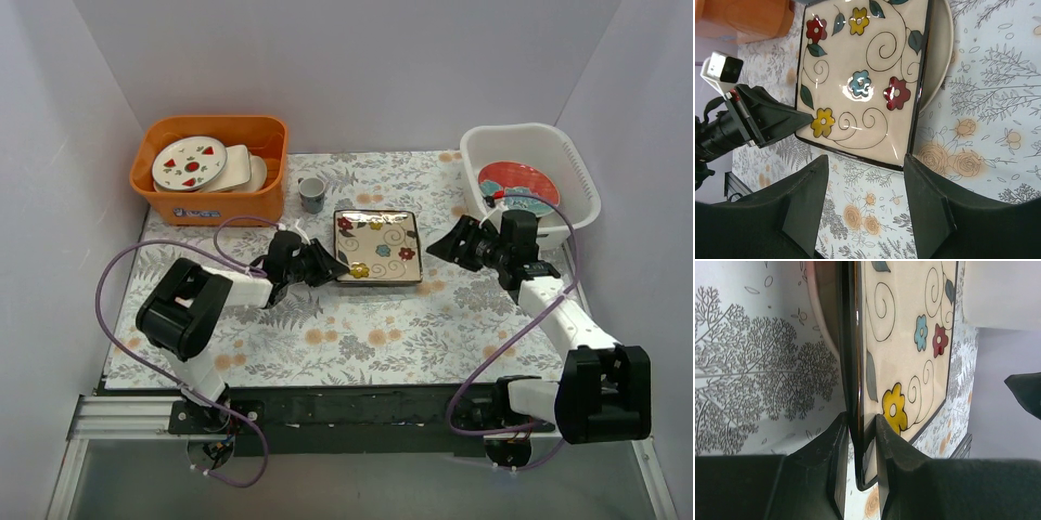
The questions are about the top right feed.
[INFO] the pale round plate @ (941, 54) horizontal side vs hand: Right.
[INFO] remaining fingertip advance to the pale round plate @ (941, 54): 14.0 cm.
